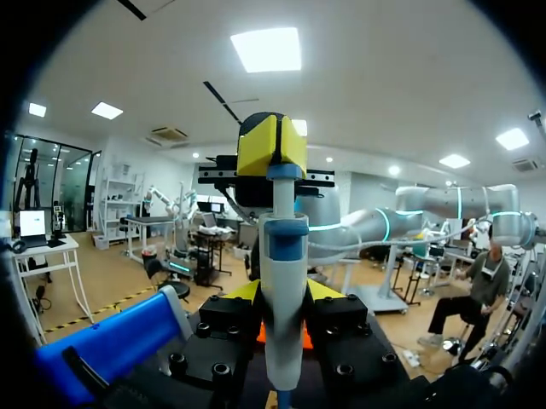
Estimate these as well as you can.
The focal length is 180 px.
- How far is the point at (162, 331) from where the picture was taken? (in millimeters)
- roughly 169 mm
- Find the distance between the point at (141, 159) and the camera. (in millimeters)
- roughly 3569 mm
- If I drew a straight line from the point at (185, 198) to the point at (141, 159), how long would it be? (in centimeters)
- roughly 227.9 cm
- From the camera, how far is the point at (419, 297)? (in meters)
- roughly 2.079 m
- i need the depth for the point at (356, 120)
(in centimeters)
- roughly 238.8 cm
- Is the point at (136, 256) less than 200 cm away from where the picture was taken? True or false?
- false
